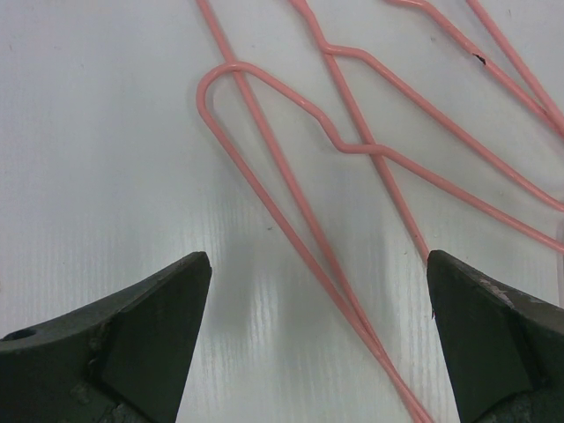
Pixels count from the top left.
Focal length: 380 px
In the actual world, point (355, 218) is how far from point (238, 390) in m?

0.101m.

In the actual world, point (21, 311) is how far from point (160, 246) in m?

0.072m.

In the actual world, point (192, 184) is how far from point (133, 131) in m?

0.039m.

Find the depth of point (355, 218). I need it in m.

0.186m.

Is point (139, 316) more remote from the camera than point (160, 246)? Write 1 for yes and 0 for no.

0

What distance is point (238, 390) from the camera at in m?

0.185m.

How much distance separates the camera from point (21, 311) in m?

0.194m.

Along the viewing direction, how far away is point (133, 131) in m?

0.195m.

